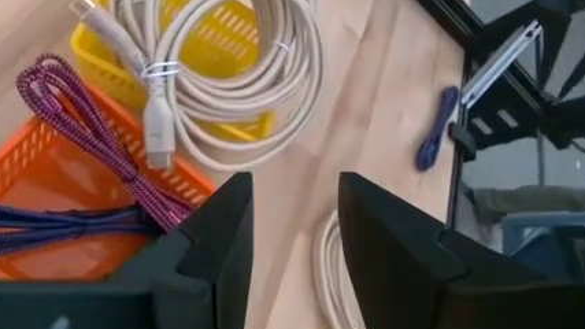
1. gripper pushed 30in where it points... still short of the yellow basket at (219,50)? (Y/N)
N.
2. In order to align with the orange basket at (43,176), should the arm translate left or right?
Left.
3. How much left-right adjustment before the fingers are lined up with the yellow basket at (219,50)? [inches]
1.8in left.
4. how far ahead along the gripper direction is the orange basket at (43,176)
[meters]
0.161m.
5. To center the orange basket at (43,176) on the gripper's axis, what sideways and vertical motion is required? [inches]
6.0in left; 3.1in down.
